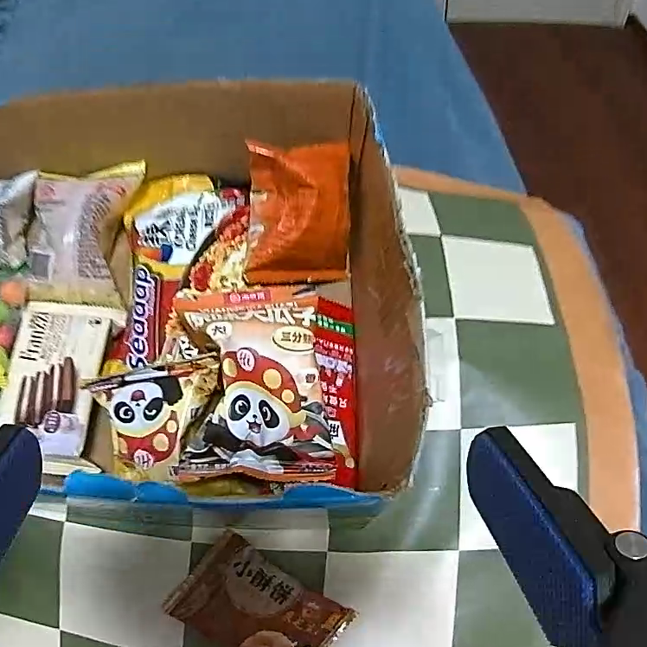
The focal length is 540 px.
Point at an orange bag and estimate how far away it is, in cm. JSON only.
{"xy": [300, 212], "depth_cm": 31.2}
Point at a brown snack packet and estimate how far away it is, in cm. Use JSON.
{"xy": [261, 610], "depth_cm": 24.6}
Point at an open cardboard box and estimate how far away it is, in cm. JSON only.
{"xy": [395, 298], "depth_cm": 25.7}
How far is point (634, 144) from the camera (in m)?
1.28
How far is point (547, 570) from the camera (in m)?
0.07
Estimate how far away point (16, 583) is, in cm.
26.4
